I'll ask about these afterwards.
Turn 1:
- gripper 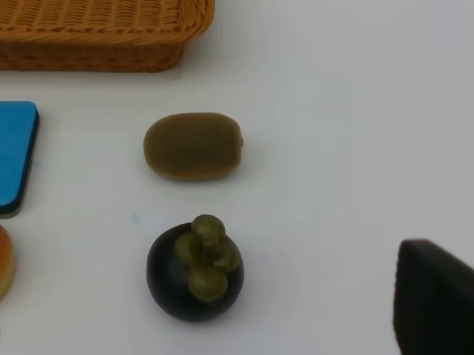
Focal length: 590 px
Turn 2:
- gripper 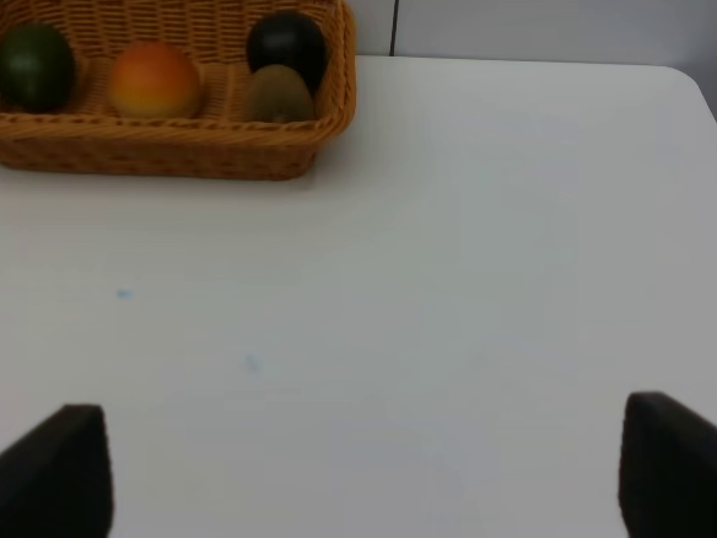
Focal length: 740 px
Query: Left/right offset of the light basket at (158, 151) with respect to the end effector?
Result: left by 11.9 cm
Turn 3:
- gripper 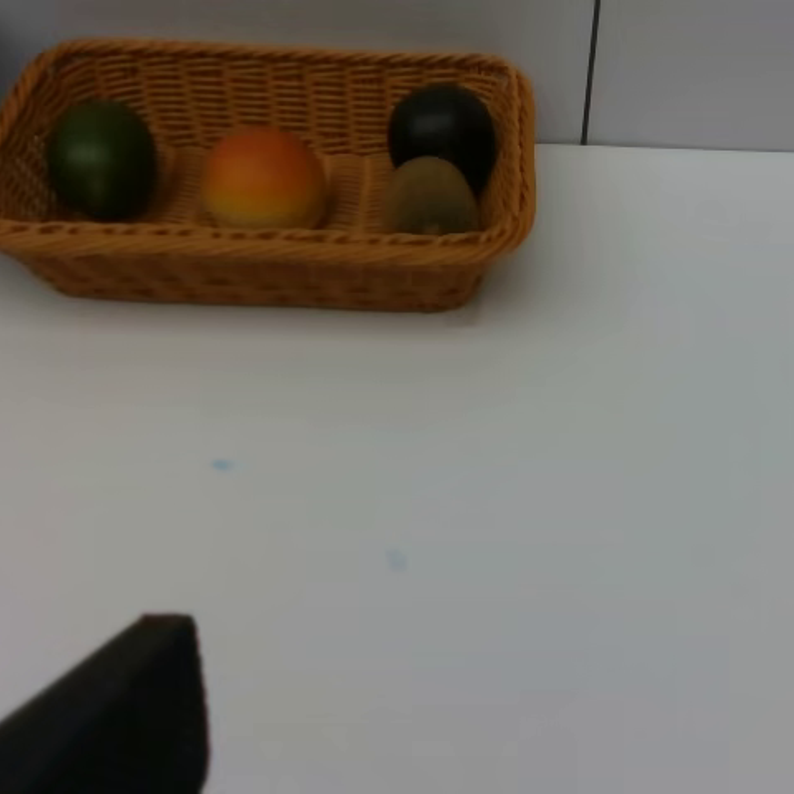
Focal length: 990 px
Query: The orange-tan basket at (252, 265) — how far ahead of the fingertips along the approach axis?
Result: approximately 35.3 cm
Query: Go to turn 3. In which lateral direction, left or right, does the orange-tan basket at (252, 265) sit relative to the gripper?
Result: left
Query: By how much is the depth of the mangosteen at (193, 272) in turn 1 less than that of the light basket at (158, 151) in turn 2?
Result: 11.0 cm
